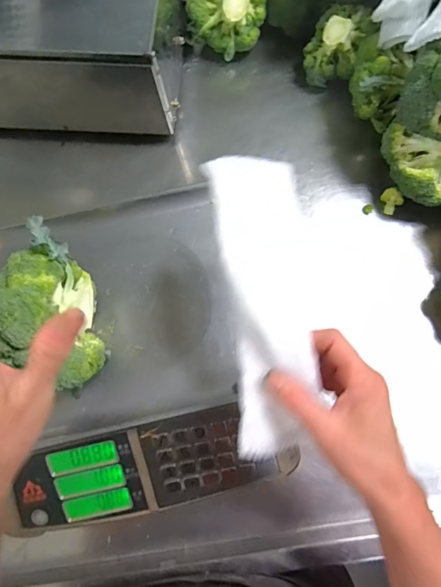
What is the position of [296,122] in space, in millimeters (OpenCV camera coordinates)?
(122, -274, 621)

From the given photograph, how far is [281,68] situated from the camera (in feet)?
2.12

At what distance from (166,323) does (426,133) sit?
39.2 centimetres

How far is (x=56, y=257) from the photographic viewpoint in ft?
1.16

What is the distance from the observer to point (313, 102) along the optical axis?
62.6cm

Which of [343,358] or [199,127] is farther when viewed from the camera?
[199,127]

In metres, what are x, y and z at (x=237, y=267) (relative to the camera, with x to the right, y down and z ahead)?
(0.013, -0.019, 0.291)

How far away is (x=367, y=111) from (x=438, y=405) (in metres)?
0.44

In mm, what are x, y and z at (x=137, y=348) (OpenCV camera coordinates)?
(-88, 57, 439)

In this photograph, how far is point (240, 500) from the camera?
0.58 meters

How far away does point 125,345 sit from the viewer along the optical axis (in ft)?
1.44

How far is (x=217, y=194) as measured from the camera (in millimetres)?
285

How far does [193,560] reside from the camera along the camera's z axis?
1.498 feet

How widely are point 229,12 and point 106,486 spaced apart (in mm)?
665

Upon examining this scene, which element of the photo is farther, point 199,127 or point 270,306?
point 199,127

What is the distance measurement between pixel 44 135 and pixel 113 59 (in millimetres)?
215

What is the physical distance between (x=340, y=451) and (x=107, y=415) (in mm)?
244

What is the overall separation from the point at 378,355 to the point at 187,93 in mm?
520

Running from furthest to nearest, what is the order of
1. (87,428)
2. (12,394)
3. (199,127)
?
(199,127), (87,428), (12,394)

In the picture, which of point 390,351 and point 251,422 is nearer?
point 251,422

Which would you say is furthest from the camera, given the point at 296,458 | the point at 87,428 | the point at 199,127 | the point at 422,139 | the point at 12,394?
the point at 199,127

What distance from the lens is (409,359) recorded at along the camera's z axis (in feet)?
1.95

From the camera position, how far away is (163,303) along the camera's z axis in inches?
17.61
